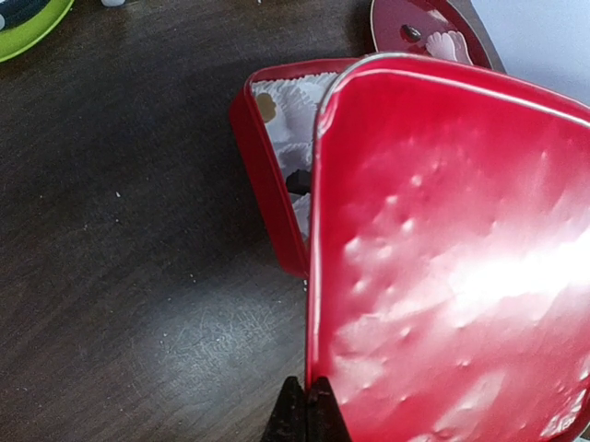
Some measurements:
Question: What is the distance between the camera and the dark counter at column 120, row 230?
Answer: Its depth is about 22.6 cm.

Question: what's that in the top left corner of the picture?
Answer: part of a bright green round object

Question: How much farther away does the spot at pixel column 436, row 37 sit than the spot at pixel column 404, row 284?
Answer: The spot at pixel column 436, row 37 sits 24.3 cm further back.

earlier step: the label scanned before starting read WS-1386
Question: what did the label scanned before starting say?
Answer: it said WS-1386.

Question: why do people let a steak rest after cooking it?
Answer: resting lets the juices settle back into the meat so fewer run out when you cut it.

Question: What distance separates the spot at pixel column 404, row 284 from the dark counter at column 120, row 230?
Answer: That's roughly 22.1 cm.

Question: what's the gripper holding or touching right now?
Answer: a shiny red metal lid

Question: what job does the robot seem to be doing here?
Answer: opening or closing a container

